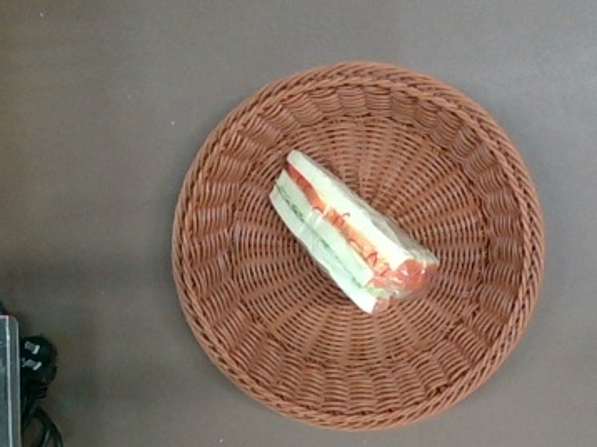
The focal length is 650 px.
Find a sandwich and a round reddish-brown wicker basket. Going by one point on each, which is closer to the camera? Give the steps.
Sandwich: at (352, 231), depth ≈ 45.7 cm
Round reddish-brown wicker basket: at (477, 346), depth ≈ 53.8 cm
Depths: 45.7 < 53.8
Closer to the camera: sandwich
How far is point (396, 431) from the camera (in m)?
0.597
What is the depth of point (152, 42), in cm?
52.9
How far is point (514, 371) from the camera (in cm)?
58.3
